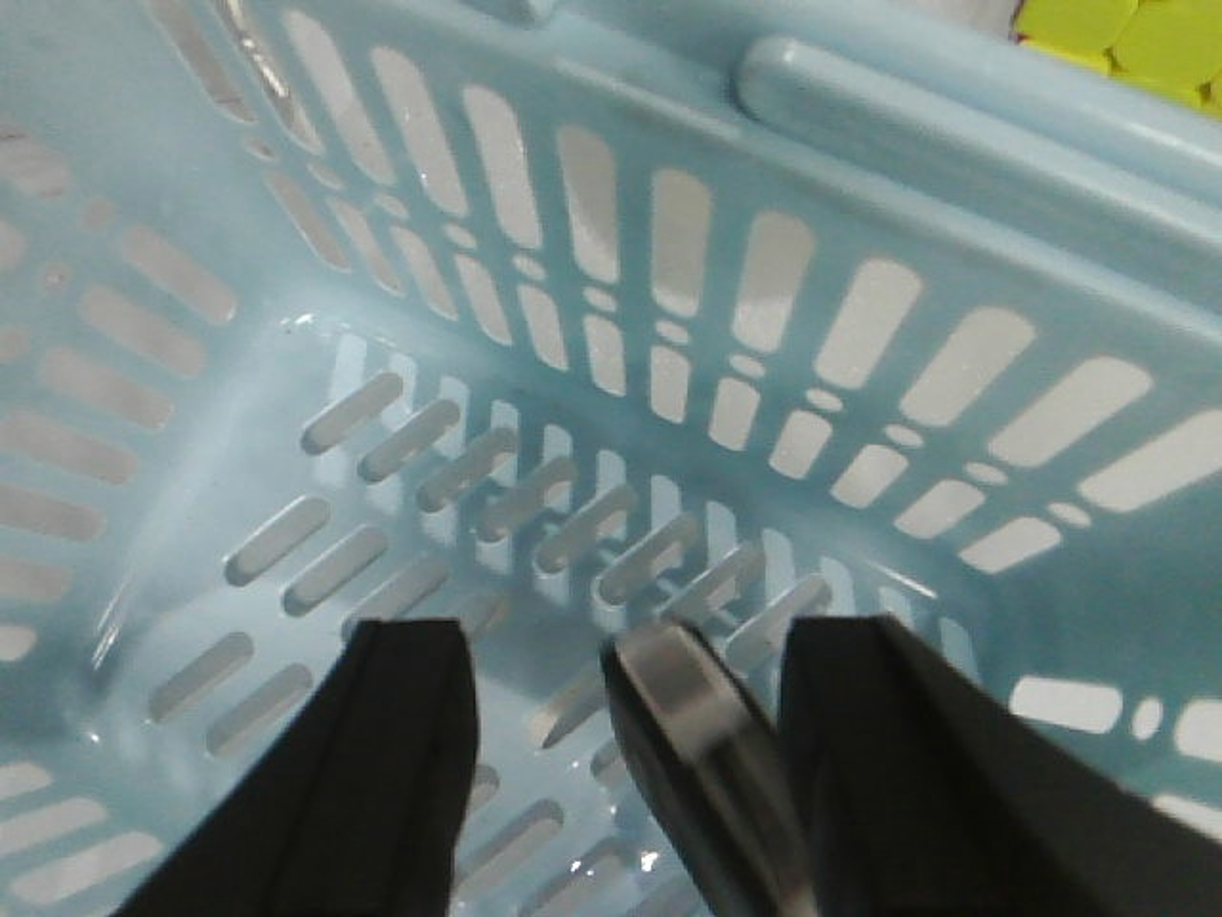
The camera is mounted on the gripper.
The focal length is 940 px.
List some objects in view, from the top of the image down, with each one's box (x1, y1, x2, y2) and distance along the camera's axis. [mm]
light blue plastic basket: [0, 0, 1222, 917]; 257 mm
yellow object: [1113, 0, 1222, 86]; 273 mm
yellow object: [1020, 38, 1113, 76]; 292 mm
yellow object: [1113, 69, 1205, 109]; 288 mm

